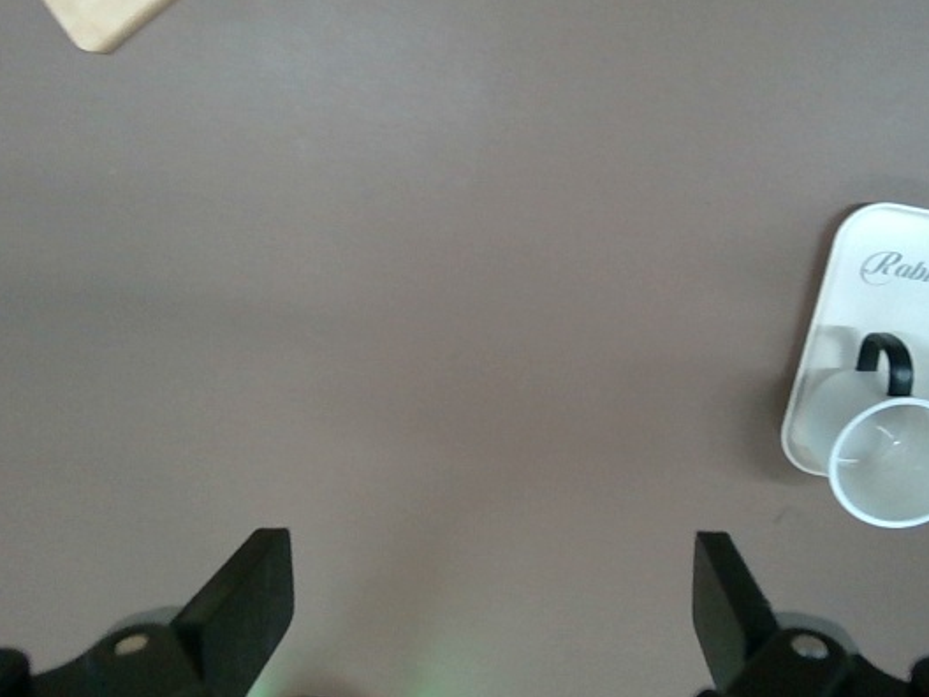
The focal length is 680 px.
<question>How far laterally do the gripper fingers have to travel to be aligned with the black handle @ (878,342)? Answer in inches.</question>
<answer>Seen from the wrist camera, the black handle @ (878,342) is offset from the fingertips by 10 in right.</answer>
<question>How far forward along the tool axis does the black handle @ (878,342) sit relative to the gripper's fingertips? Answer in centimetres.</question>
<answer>Along where the gripper points, the separation between its tips and the black handle @ (878,342) is 33 cm.</answer>
